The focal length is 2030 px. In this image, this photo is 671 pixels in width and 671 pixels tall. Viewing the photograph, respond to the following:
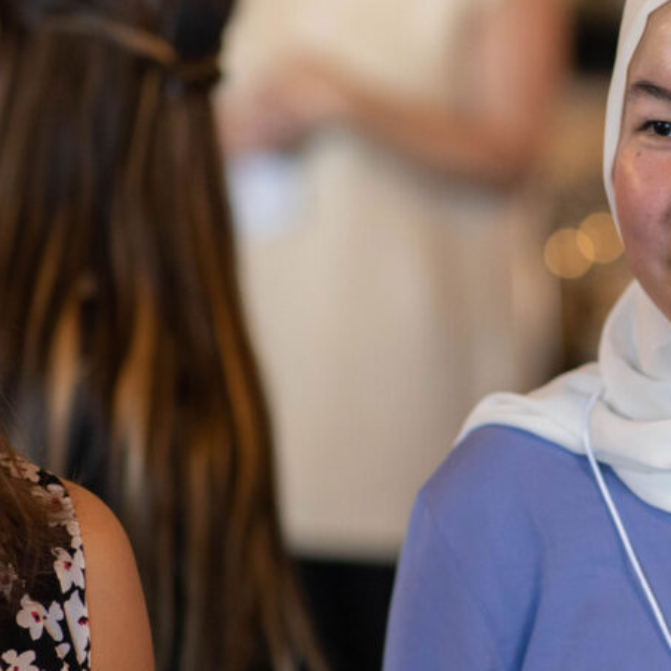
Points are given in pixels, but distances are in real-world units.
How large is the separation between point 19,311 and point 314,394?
150cm

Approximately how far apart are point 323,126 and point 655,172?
207 cm

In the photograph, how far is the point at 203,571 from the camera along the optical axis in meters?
2.37

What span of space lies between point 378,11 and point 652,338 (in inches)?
84.2

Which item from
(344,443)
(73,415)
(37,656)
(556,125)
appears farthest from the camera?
(556,125)

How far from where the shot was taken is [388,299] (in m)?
3.79

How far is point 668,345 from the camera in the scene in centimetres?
183

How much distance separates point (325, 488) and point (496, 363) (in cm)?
40

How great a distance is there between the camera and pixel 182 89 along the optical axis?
2466 mm

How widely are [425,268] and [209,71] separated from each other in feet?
4.46

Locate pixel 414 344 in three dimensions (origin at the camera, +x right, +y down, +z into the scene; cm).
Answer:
(15, 2, 378)

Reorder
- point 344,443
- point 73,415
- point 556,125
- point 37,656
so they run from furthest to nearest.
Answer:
point 556,125, point 344,443, point 73,415, point 37,656

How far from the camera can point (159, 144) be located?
2457 mm

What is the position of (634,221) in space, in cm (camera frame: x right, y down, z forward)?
(26, -10, 177)

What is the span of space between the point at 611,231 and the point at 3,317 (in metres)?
2.43

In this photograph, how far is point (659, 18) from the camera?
177 cm

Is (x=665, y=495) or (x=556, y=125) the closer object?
(x=665, y=495)

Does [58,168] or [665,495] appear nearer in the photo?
[665,495]

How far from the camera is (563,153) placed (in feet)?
15.3

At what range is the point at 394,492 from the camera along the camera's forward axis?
377 cm

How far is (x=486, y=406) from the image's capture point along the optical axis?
1884 mm

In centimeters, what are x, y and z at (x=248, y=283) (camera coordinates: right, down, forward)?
(-17, -10, 393)

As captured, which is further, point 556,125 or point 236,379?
point 556,125
